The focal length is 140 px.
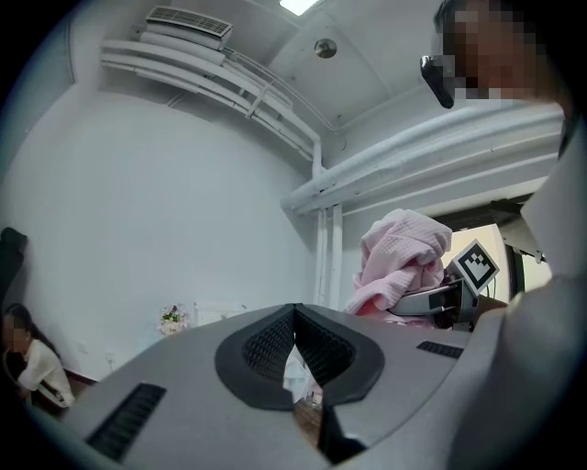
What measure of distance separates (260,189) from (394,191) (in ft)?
4.160

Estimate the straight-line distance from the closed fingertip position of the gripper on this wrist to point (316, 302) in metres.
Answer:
1.208

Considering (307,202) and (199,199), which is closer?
(199,199)

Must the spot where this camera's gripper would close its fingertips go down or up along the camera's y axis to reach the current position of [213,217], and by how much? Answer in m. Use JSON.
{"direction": "up", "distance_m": 0.204}

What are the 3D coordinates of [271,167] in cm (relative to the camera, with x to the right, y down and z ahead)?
(-26.4, -78.0, 146.8)

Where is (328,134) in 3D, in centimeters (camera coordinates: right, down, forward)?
(47.3, -139.7, 162.4)

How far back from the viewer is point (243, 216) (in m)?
1.178

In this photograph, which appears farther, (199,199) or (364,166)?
(199,199)

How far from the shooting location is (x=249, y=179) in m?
1.265

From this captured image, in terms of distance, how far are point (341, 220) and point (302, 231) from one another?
0.517 metres

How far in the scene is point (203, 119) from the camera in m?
0.997

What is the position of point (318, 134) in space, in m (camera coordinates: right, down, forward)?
(0.340, -1.417, 1.663)

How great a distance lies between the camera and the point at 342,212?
1.370 metres

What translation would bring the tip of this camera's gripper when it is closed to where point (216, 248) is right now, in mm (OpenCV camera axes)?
(-606, 41, 878)

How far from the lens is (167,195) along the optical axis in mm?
789

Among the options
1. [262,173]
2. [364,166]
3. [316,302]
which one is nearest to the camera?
[364,166]

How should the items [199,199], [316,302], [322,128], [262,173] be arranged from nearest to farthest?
[199,199], [316,302], [262,173], [322,128]

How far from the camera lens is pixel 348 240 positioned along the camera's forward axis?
1.277m

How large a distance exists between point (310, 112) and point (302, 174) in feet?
2.719

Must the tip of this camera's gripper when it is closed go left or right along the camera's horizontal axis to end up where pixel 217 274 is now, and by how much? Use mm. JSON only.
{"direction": "left", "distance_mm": 591}

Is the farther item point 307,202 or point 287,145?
point 287,145

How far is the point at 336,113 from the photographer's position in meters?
1.437

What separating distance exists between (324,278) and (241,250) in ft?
2.496

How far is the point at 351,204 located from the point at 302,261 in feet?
2.664

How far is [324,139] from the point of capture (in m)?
1.674

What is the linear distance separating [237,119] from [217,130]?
338 millimetres

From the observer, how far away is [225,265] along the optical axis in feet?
3.303
